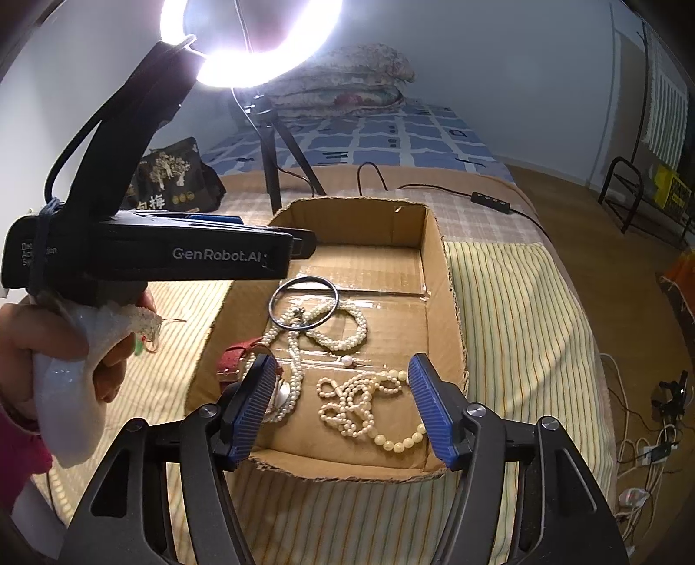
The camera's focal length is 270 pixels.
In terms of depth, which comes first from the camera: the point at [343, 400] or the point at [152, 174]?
The point at [343, 400] is the nearer one.
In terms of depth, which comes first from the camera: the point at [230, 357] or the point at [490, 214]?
The point at [230, 357] is the nearer one.
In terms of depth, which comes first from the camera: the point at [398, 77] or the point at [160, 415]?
The point at [160, 415] is the nearer one.
